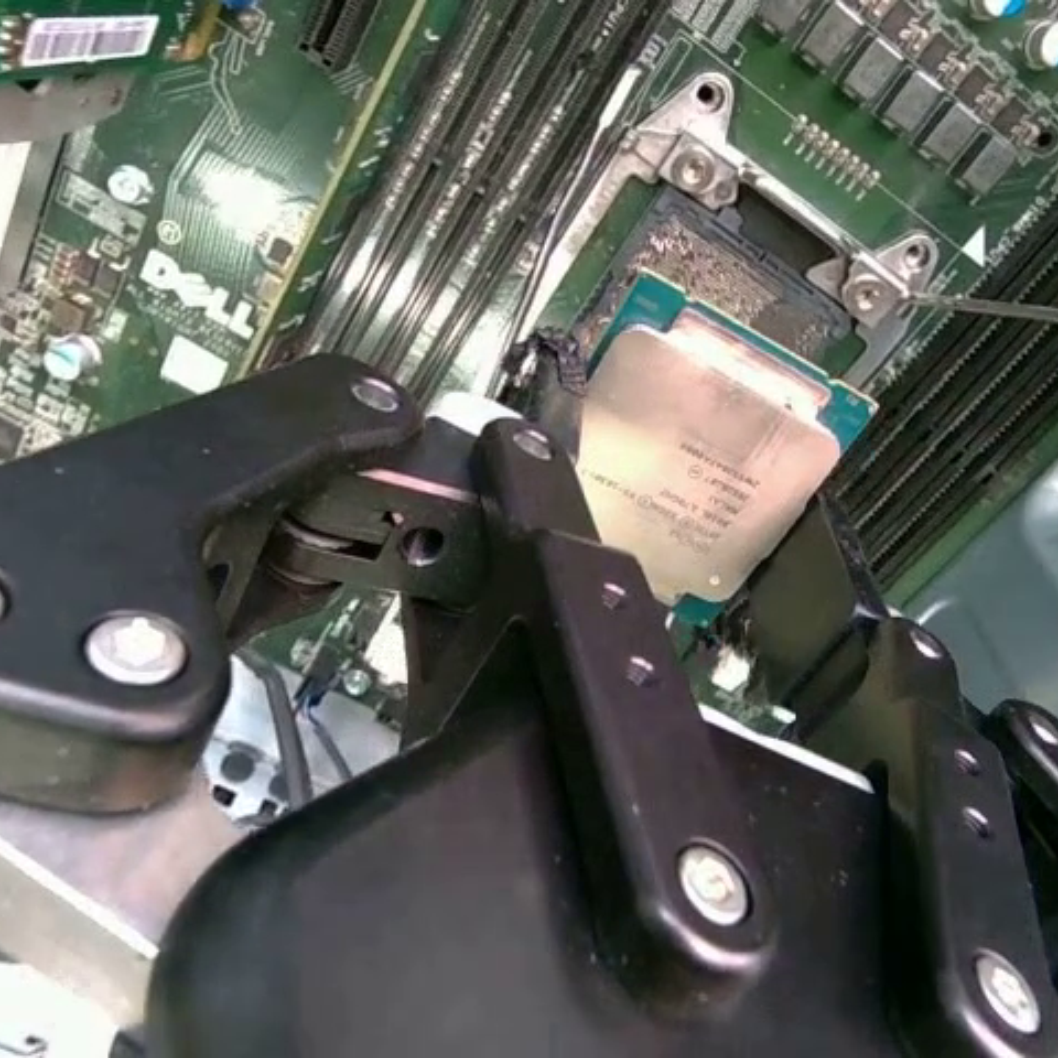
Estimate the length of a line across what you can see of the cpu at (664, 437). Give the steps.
Real size ~ 4.3 cm
Opposite edges: (584, 389), (796, 516)
Size in the image = sqrt((796 - 584)**2 + (516 - 389)**2) = 247 px
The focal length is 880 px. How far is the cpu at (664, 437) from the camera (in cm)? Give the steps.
Distance = focal length * real size / size in the image = 880 * 4.3 / 247 = 15.3 cm
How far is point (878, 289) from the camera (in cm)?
18.8
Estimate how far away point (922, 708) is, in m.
0.102
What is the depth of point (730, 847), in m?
0.067
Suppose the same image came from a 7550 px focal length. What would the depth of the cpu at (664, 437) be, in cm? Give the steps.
Distance = focal length * real size / size in the image = 7550 * 4.3 / 247 = 131.4 cm
